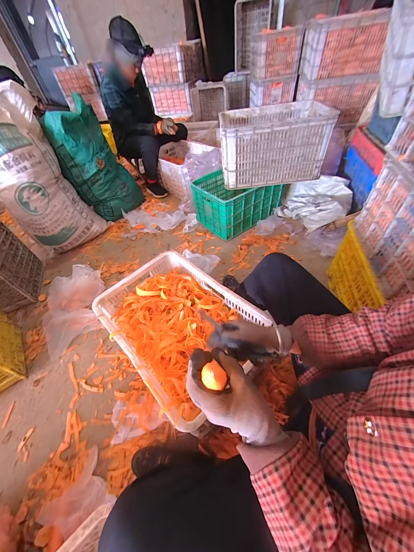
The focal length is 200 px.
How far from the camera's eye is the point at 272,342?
0.406m

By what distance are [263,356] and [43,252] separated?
1.397 meters

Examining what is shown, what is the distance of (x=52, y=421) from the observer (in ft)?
2.323

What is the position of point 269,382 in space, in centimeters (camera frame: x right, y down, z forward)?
(21.2, 36.0, 69.5)

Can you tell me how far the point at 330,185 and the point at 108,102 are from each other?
1.572 meters

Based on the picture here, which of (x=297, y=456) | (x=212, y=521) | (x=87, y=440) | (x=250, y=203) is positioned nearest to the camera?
(x=297, y=456)

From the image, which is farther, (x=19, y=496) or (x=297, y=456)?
(x=19, y=496)

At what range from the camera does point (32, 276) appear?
3.611ft

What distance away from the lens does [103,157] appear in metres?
1.255

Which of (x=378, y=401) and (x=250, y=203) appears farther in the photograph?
(x=250, y=203)

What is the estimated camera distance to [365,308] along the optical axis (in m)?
0.371

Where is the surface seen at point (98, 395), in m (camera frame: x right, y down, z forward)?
(-0.397, 0.438, 0.752)

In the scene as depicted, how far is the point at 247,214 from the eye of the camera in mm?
1193

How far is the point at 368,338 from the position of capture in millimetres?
349

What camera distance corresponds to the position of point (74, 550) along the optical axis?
351 mm

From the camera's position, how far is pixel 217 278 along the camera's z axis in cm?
103.2

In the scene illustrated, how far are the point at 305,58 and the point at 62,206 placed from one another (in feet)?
6.646

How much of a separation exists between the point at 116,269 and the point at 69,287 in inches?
9.62

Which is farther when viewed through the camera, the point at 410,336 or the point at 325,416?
the point at 325,416

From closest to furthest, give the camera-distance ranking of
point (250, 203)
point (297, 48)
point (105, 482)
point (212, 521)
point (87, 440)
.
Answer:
point (212, 521), point (105, 482), point (87, 440), point (250, 203), point (297, 48)

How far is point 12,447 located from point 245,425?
87.6 cm

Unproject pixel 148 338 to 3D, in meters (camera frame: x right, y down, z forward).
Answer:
(-0.184, 0.197, 0.645)

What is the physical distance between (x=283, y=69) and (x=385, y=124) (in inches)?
45.52
